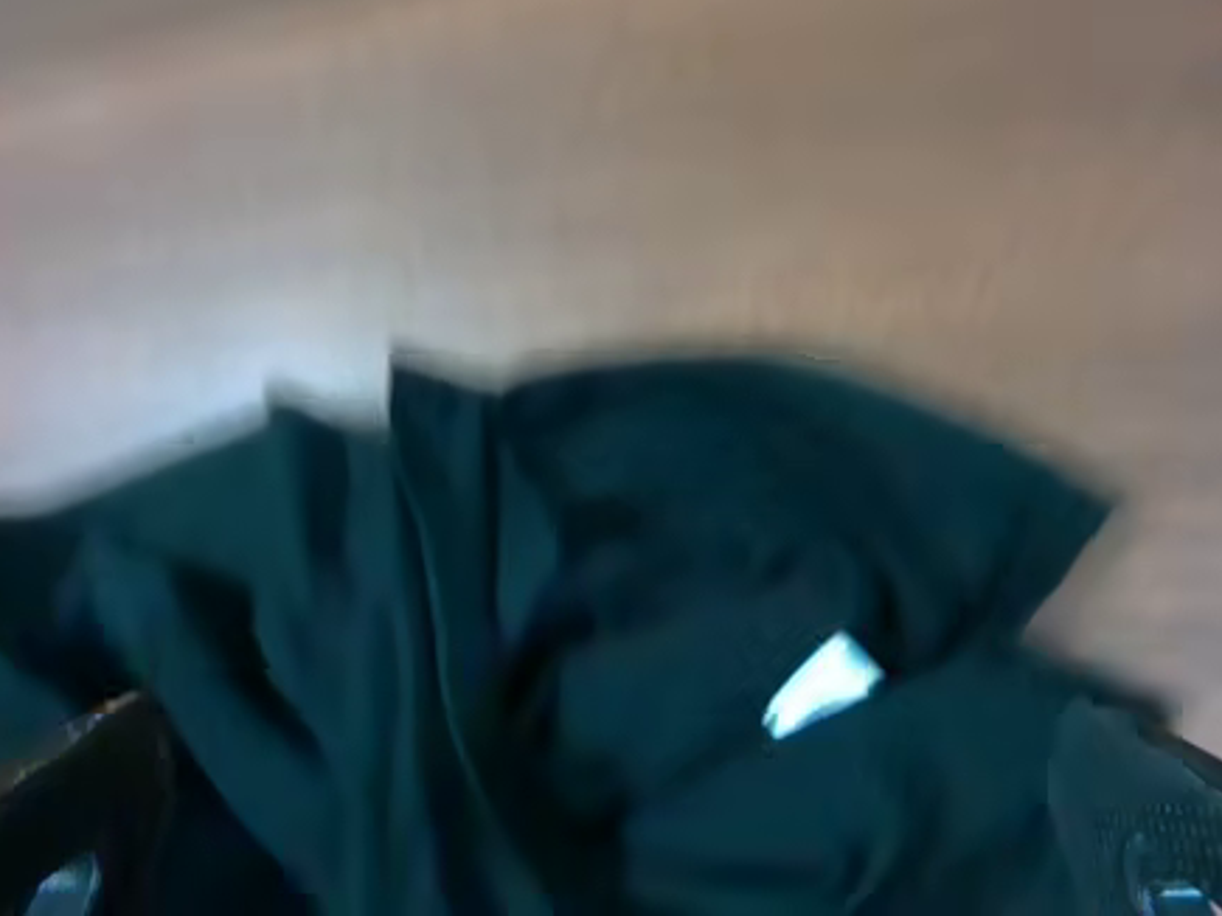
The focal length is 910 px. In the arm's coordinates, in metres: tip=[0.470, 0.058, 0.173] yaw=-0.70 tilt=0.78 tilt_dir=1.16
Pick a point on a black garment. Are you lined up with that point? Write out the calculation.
Black garment: pixel (464, 616)
Going straight down, the gripper lands at: (809, 717)
Error right in the picture ~ -0.096 m
Error up in the picture ~ 0.028 m
Picture right, in the arm's axes = (cos(yaw), sin(yaw)) = (cos(-0.70), sin(-0.70)) = (0.765, -0.644)
Picture up, in the arm's axes = (-sin(yaw), cos(yaw)) = (0.644, 0.765)
Move = error right * picture right + error up * picture up = -0.096 * (0.765, -0.644) + 0.028 * (0.644, 0.765) = (-0.055, 0.083) m
Target = tip + move = (0.470, 0.058) + (-0.055, 0.083) = (0.415, 0.141) m
Distance to move = sqrt((-0.055)**2 + 0.083**2) = 0.100 m
Lined up (within 0.02 m)? 0.100 >= 0.02, so no
